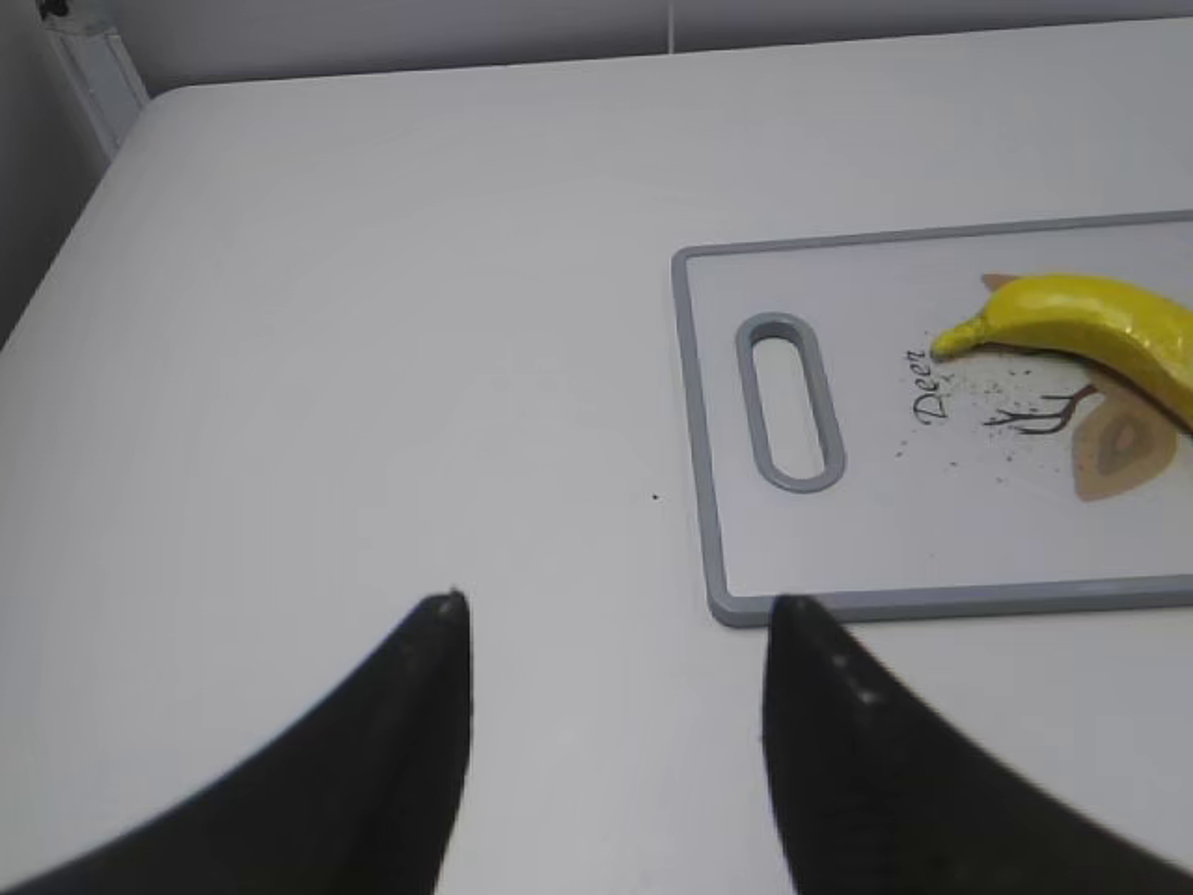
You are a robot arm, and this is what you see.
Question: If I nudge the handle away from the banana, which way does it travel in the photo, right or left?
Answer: Left.

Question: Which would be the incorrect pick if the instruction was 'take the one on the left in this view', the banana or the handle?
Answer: The banana.

